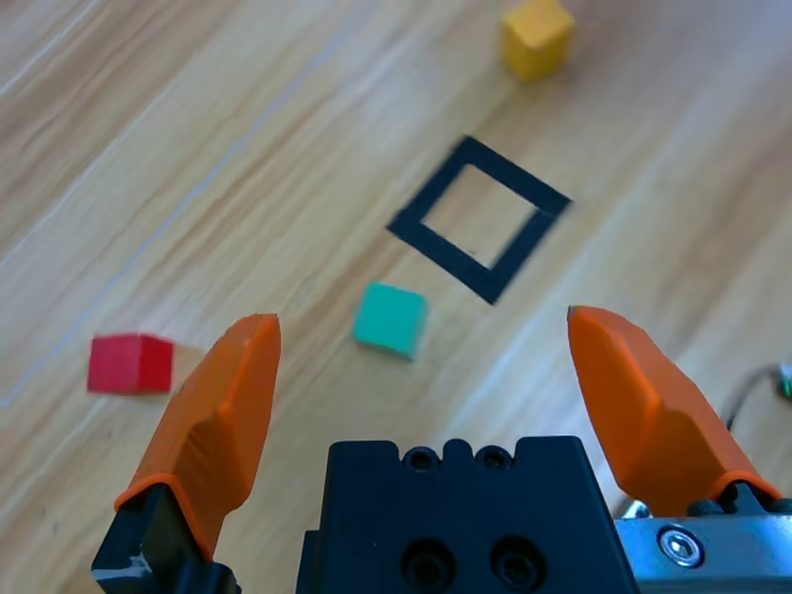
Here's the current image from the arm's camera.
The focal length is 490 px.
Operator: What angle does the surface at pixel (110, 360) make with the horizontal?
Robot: Approx. 3 degrees.
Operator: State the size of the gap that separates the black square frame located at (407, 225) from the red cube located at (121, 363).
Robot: Approx. 7.3 inches.
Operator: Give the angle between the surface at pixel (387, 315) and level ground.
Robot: Approx. 1 degree.
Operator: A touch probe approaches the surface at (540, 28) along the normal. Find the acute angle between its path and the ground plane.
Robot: Approx. 89 degrees.
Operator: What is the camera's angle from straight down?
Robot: Approx. 17 degrees.
